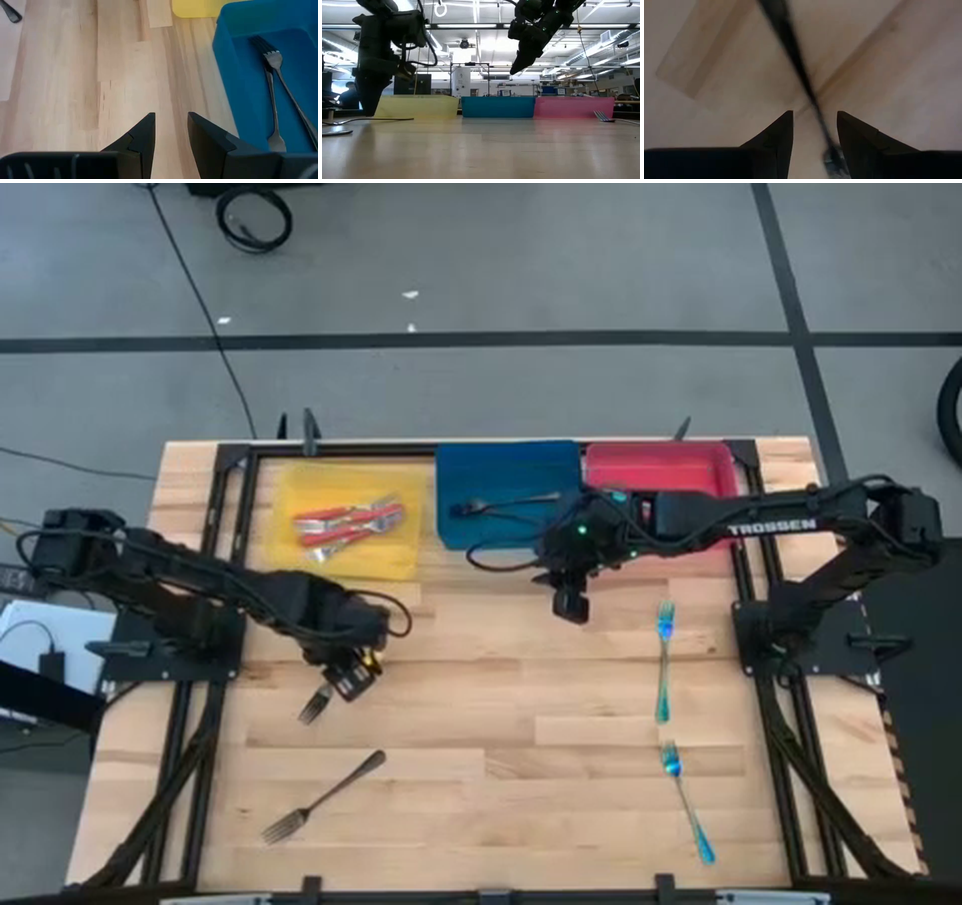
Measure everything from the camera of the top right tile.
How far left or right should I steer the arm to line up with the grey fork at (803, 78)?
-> 0.011 m left
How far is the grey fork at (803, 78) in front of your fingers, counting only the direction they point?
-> 0.017 m
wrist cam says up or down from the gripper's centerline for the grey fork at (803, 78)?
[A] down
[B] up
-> B
